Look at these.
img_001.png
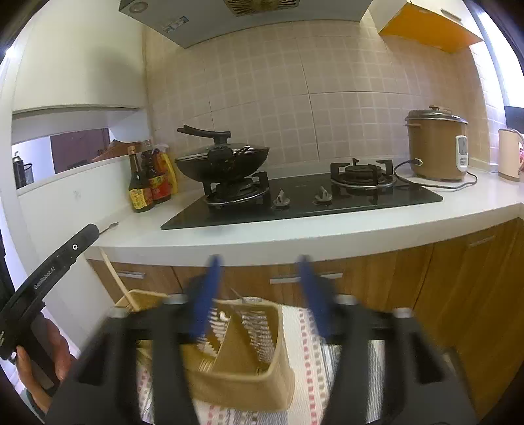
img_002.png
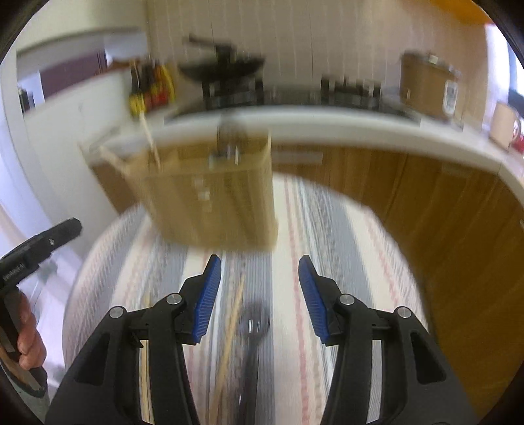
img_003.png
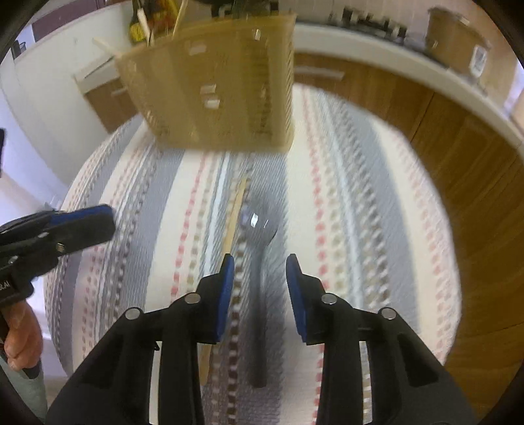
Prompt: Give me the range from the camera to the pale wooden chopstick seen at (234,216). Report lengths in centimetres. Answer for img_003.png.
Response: 18.7

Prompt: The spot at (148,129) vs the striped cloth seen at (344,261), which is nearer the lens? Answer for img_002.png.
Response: striped cloth seen at (344,261)

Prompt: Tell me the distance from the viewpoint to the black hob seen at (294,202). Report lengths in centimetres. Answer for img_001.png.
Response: 48.7

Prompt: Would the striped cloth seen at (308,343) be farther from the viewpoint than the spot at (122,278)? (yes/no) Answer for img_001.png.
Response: No

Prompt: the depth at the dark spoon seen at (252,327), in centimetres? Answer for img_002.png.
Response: 20.6

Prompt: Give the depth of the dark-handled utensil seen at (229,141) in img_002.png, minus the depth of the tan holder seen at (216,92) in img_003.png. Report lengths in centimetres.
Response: 6.3

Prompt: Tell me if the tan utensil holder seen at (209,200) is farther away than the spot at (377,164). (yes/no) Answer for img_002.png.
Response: No

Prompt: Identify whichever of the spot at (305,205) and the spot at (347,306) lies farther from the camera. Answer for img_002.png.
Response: spot at (305,205)

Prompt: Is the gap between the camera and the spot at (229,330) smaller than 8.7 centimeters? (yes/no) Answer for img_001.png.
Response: No

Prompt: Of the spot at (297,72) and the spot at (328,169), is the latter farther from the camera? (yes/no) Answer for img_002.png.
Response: No

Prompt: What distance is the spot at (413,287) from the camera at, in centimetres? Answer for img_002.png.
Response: 20.1

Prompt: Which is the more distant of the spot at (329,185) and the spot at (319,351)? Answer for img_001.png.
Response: spot at (329,185)

